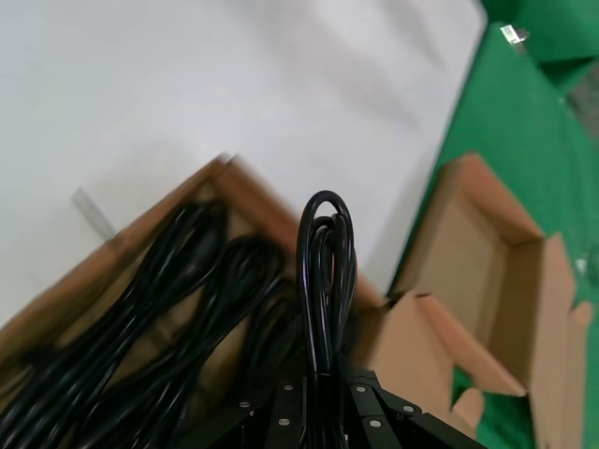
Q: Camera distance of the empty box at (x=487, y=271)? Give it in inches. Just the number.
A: 20.3
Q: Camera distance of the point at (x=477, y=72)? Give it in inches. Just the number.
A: 26.8
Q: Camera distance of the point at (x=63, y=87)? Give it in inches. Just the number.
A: 10.5
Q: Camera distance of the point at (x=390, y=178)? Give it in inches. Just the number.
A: 17.8
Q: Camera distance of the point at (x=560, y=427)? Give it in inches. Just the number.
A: 19.5
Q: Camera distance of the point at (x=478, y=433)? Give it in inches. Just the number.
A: 16.3
